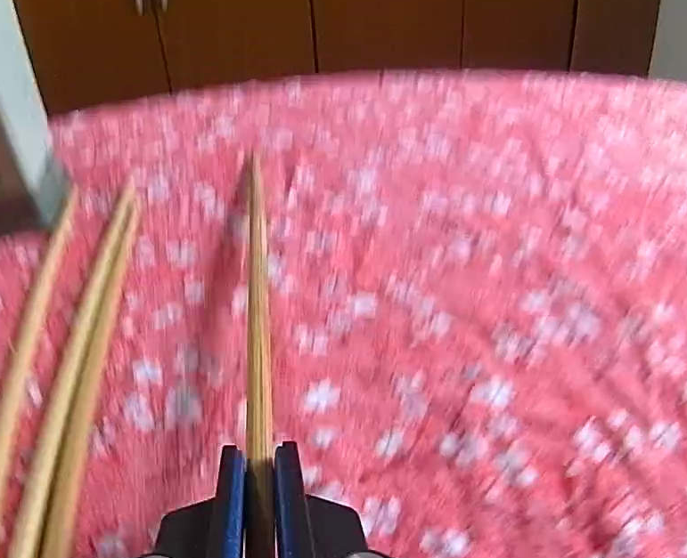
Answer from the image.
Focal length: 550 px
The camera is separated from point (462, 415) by 16.2 centimetres.
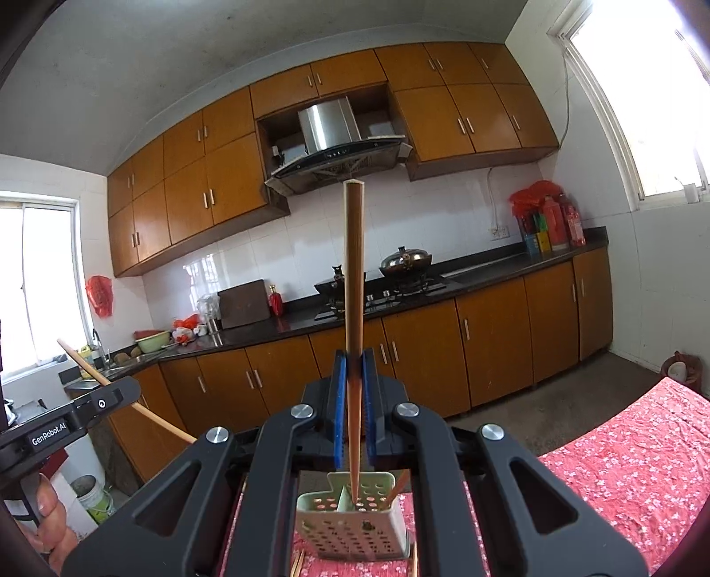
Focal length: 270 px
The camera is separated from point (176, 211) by 155.6 centimetres.
